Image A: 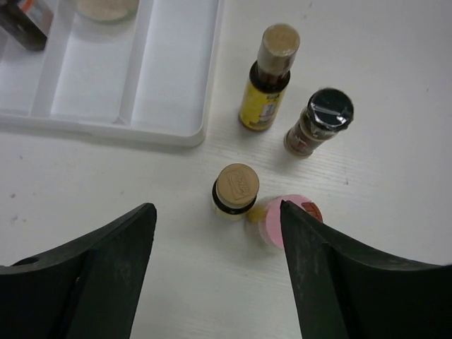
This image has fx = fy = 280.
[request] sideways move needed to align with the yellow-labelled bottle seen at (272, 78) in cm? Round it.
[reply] 4 centimetres right
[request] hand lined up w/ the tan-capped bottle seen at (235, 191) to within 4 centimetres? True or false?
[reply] true
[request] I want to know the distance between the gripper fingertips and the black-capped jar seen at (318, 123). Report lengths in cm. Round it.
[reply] 14 centimetres
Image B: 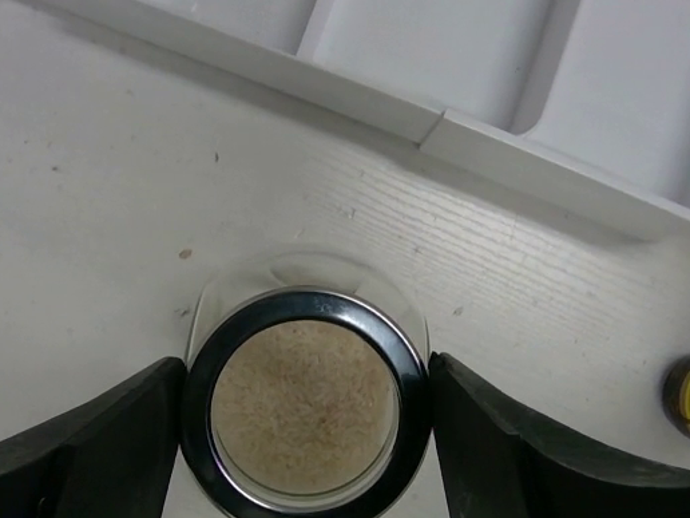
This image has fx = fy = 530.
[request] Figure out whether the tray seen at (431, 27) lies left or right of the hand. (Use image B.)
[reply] right
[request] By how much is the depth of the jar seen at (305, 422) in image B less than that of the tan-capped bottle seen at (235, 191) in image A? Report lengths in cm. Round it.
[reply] 4 centimetres
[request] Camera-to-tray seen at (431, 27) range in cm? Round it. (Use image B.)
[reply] 25 centimetres
